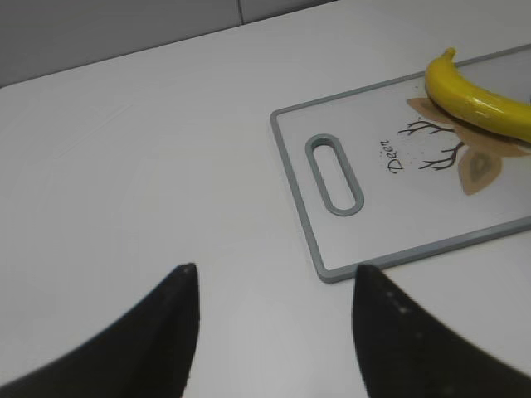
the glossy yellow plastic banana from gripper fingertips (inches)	14.8
